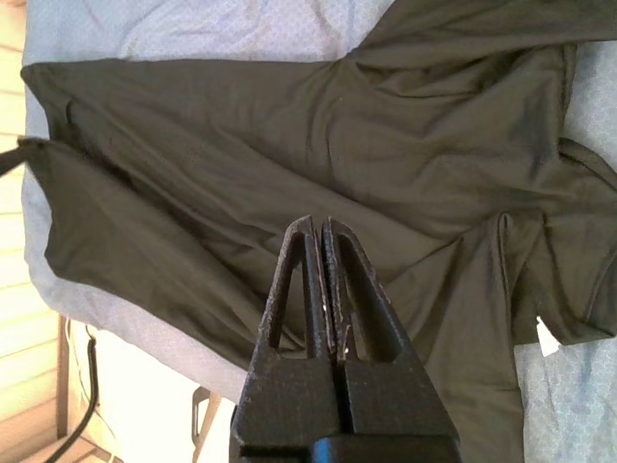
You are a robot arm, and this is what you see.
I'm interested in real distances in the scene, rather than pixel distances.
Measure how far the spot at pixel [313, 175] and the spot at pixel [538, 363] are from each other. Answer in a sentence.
They're about 24.7 centimetres apart.

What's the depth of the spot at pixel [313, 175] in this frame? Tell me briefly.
About 39.7 centimetres from the camera.

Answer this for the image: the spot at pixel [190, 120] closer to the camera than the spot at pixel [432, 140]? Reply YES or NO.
NO

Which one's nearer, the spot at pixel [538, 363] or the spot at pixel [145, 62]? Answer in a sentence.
It's the spot at pixel [538, 363].

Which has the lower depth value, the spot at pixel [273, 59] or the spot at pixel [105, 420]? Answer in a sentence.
The spot at pixel [273, 59] is the nearer one.

